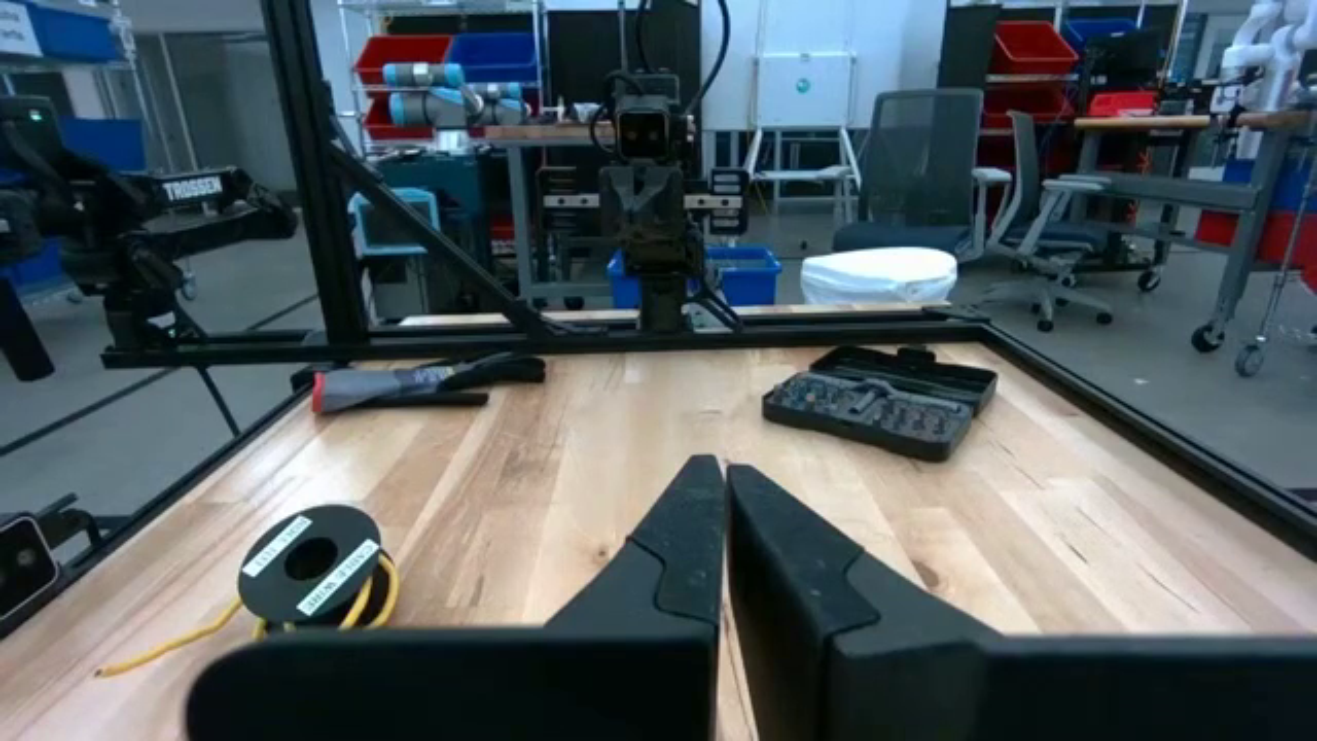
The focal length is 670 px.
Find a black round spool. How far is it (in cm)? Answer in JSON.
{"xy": [317, 544], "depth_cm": 34.6}
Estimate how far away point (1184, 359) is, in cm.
284.7
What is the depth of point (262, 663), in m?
0.034
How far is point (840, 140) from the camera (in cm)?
486.0
